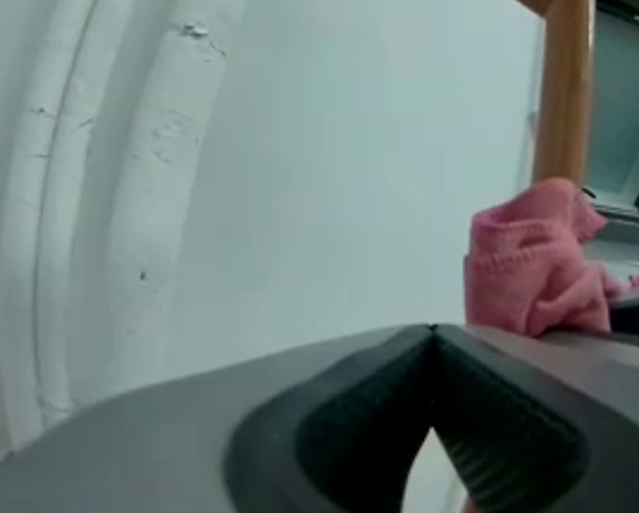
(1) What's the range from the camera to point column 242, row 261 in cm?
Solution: Approx. 60.8 cm.
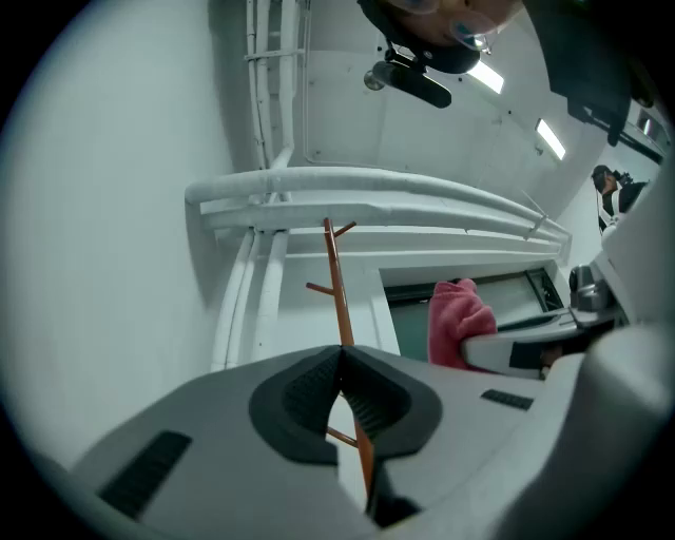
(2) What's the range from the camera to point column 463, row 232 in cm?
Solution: Approx. 115.0 cm.
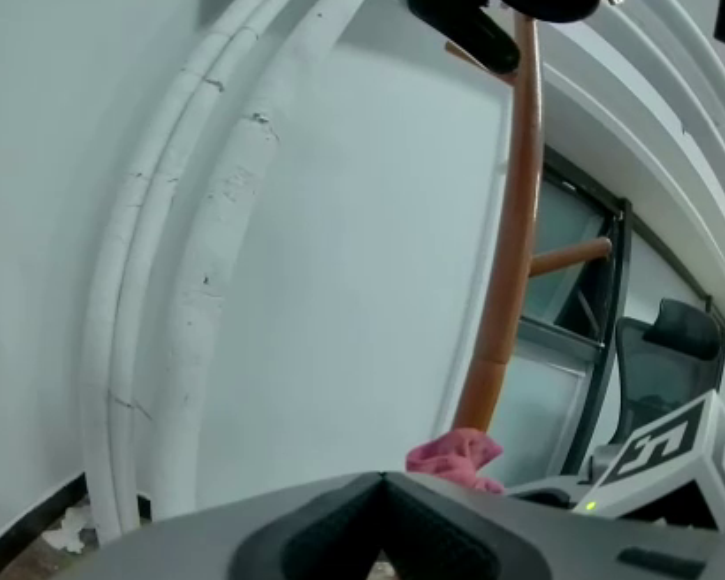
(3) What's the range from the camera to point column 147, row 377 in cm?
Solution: Approx. 32.8 cm.
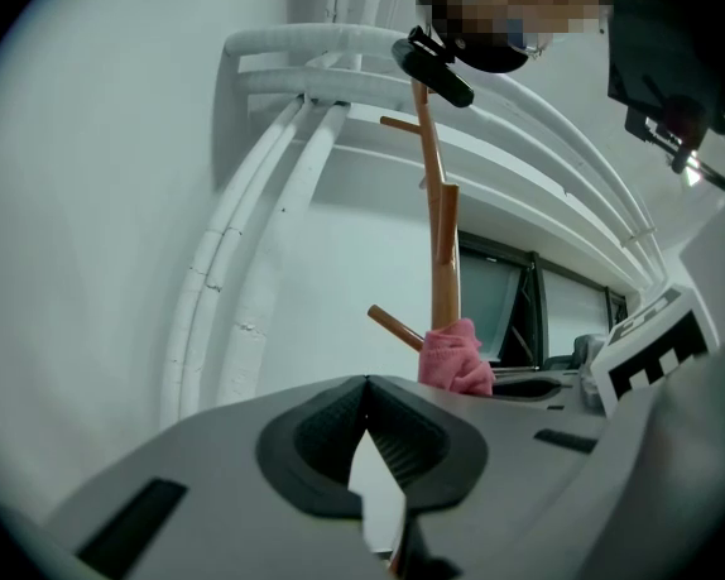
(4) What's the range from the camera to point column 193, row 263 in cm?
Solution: Approx. 37.3 cm.
